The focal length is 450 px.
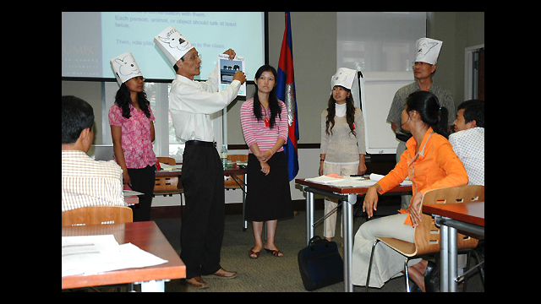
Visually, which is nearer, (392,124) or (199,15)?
(392,124)

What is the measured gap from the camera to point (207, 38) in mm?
5543

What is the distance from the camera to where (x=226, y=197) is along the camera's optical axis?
596 centimetres

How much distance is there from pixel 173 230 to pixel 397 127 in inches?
105

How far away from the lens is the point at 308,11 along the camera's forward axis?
6297 millimetres

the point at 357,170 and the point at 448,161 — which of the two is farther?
the point at 357,170

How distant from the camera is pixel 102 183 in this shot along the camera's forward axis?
5.28ft

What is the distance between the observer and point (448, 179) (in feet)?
6.91

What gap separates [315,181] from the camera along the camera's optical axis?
3.01m

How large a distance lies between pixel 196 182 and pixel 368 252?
44.4 inches

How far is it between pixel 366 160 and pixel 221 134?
6.30 ft

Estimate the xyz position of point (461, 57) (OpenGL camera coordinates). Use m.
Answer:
(2.89, 1.44, -6.78)

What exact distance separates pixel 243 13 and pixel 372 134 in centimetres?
239

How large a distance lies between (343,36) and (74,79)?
3.68 metres

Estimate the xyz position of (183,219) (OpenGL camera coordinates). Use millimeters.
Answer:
(-552, -428, -2861)

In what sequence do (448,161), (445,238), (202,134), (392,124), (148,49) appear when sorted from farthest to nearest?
(148,49)
(392,124)
(202,134)
(448,161)
(445,238)

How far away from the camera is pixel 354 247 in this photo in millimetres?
2529

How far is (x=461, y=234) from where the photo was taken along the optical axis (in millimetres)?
2119

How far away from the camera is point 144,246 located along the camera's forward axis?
3.99ft

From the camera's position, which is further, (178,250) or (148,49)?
(148,49)

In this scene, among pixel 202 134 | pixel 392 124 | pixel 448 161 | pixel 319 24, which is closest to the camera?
pixel 448 161

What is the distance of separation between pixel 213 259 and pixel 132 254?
2006 millimetres

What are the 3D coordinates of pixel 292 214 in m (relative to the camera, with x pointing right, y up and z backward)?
(0.18, -0.52, -3.77)
